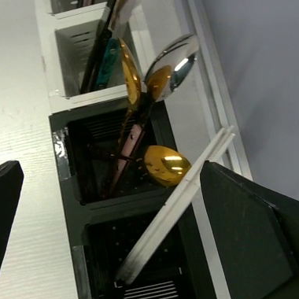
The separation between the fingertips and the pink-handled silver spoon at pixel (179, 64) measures 130 mm.
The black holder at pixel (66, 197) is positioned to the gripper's left.
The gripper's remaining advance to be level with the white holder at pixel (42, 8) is 215 mm.
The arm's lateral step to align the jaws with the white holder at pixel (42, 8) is 69 mm to the left.
